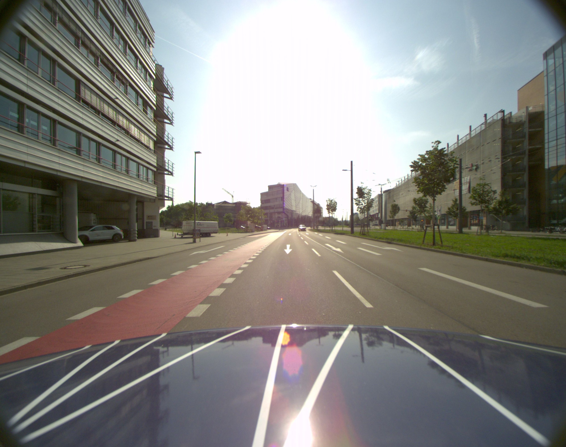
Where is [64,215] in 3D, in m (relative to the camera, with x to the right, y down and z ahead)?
(-13.33, -0.63, 12.07)

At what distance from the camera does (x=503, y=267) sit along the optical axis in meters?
6.62

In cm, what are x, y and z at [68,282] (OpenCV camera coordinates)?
(-672, 176, 619)

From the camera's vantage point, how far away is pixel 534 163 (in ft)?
122

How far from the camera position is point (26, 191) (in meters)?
10.4

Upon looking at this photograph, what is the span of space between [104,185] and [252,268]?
45.8 ft

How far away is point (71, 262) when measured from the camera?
8.87 metres

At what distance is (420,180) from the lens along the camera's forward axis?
12733 mm

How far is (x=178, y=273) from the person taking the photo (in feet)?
23.6

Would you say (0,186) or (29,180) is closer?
(0,186)

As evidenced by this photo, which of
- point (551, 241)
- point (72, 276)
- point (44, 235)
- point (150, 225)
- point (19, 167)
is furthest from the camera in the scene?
point (150, 225)

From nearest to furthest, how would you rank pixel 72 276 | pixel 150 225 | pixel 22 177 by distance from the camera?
pixel 72 276 < pixel 22 177 < pixel 150 225

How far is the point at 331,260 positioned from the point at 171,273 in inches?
256

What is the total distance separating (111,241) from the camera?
57.3 feet

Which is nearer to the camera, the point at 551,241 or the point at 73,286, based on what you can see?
the point at 73,286

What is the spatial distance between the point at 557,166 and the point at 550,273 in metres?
44.6

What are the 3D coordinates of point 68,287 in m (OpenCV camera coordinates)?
(-6.20, 1.78, 5.70)

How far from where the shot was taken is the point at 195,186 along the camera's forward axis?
18880mm

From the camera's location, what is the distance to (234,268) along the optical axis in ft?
25.5

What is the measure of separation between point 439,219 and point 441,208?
8101mm

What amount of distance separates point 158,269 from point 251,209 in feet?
117

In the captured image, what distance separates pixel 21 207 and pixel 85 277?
29.3ft

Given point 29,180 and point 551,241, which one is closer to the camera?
point 29,180
